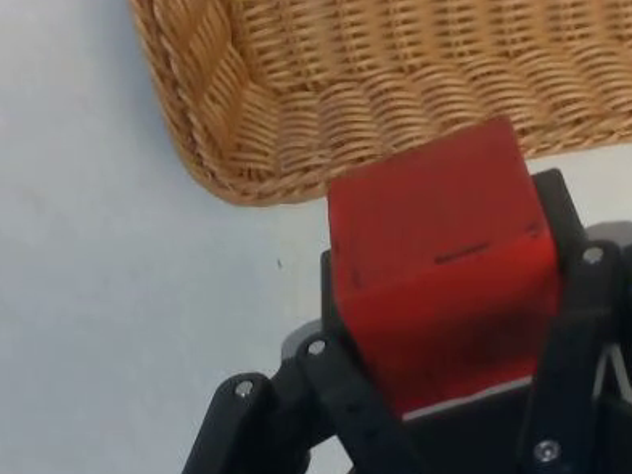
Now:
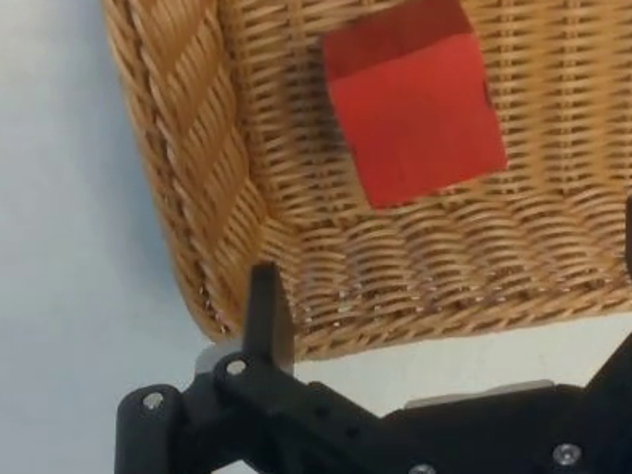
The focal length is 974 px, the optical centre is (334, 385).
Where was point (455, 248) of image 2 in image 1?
[412, 104]
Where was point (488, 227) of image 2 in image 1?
[441, 85]
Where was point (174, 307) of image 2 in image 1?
[174, 171]
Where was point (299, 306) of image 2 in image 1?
[277, 157]
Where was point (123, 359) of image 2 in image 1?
[132, 220]
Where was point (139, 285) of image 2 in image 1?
[143, 150]
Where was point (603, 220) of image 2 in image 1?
[542, 77]
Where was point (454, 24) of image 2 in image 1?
out of view
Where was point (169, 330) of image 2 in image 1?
[171, 193]
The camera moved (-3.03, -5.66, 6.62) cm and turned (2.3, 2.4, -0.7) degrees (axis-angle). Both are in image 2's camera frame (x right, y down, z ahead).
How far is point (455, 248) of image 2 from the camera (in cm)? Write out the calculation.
Match in image 1: (412, 104)
Lens distortion: small
Corrected for the turn = (412, 104) rotated by (-2.3, -2.4, 0.7) degrees = (374, 147)
Parallax in y = 147 - 248 = -101 px
Pixels from centre = 147 - 385 = -238 px
Depth = (focal length * move down - pixels from centre * move ahead) / parallax = (974 * (-5.66) - (-238) * 6.62) / (-101) = (-5512.84 - (-1575.56)) / (-101) = -3937.28 / (-101) = 39.0 cm
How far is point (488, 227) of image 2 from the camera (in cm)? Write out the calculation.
Match in image 1: (441, 85)
Lens distortion: small
Corrected for the turn = (441, 85) rotated by (-2.3, -2.4, 0.7) degrees = (402, 129)
Parallax in y = 129 - 227 = -98 px
Pixels from centre = 129 - 385 = -256 px
Depth = (focal length * move down - pixels from centre * move ahead) / parallax = (974 * (-5.66) - (-256) * 6.62) / (-98) = (-5512.84 - (-1694.72)) / (-98) = -3818.12 / (-98) = 39.0 cm
